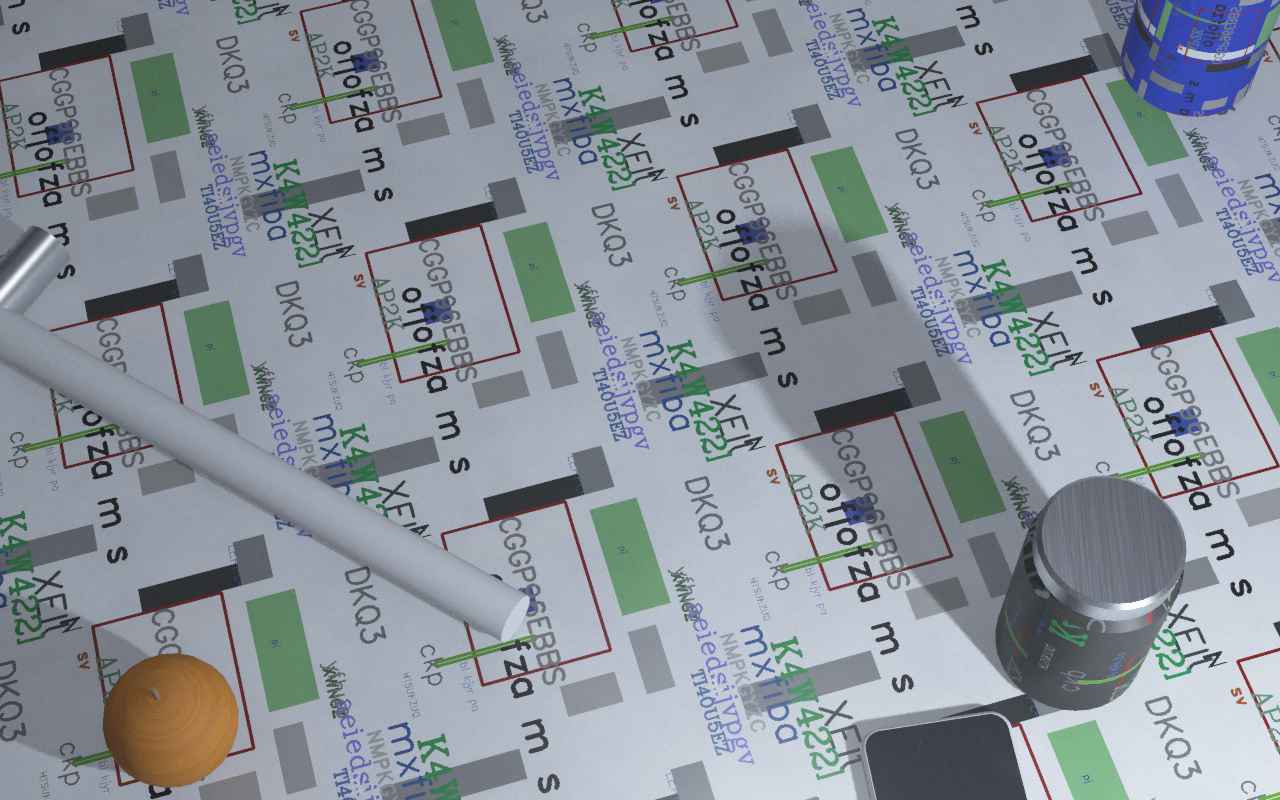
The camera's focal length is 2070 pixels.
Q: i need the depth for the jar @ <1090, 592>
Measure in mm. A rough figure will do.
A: approx. 860mm
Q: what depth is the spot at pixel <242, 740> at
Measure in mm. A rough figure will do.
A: approx. 956mm
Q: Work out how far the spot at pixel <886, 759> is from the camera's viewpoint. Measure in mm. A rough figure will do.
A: approx. 938mm
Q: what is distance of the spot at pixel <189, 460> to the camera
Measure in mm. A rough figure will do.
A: approx. 1010mm
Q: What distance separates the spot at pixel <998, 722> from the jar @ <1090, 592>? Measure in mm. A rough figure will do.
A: approx. 112mm
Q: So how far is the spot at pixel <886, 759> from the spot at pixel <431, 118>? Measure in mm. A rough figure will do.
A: approx. 435mm
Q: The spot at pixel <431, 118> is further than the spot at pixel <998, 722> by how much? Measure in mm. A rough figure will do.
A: approx. 185mm
